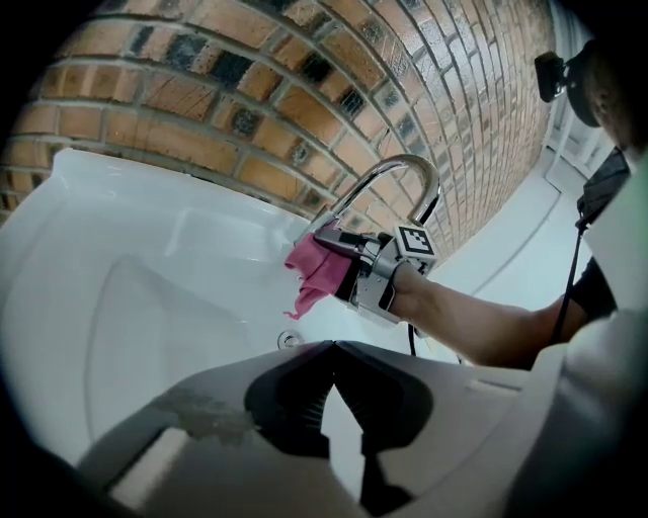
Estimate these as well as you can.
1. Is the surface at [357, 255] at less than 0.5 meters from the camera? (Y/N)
Y
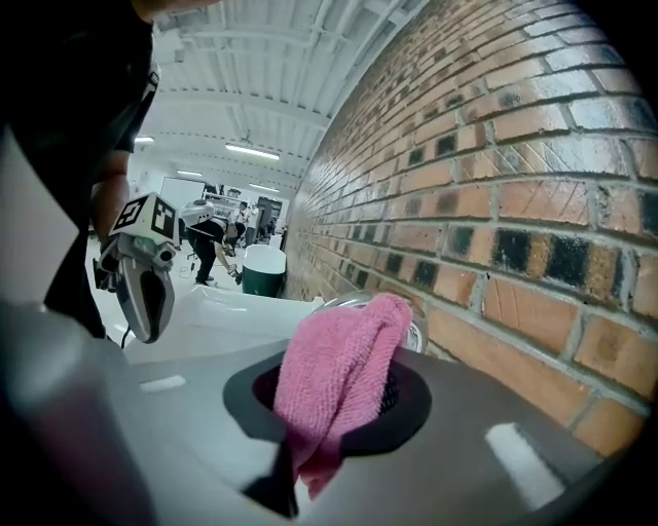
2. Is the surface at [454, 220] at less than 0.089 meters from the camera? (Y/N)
N
